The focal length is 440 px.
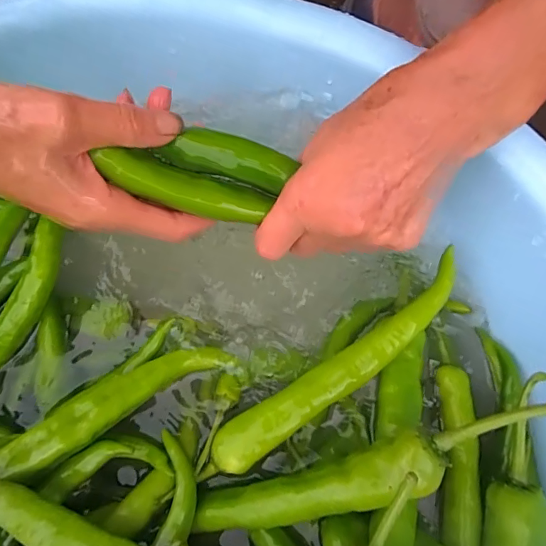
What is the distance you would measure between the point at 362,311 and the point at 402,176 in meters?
0.108

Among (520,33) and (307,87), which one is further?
(307,87)

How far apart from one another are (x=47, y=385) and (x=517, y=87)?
0.987 ft

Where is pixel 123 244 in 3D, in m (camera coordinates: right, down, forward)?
(-0.102, -0.020, 0.300)

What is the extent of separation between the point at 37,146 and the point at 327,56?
7.18 inches

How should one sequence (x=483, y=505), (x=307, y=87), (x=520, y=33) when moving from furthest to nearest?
(x=307, y=87)
(x=483, y=505)
(x=520, y=33)

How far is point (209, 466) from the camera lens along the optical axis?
25.2 centimetres

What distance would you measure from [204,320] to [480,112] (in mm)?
191

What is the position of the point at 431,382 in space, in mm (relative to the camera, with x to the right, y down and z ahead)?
(100, 70, 278)

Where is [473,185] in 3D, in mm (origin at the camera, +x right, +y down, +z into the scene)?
(119, -52, 259)

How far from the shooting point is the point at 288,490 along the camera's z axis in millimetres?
226

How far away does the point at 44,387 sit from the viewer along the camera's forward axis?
0.269m

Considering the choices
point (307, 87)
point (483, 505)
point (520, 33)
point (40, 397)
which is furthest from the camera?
point (307, 87)

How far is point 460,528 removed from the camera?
238 mm

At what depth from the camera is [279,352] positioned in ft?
0.904

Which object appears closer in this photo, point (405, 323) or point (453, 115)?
point (453, 115)

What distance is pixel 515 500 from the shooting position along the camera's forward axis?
0.219 m

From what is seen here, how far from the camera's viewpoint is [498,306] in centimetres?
28.3

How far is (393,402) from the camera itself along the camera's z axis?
258 mm

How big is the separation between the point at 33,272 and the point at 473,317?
0.286 metres

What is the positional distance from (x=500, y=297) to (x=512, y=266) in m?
0.024

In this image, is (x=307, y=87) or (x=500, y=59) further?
(x=307, y=87)

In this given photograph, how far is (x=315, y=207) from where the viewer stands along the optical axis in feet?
0.719
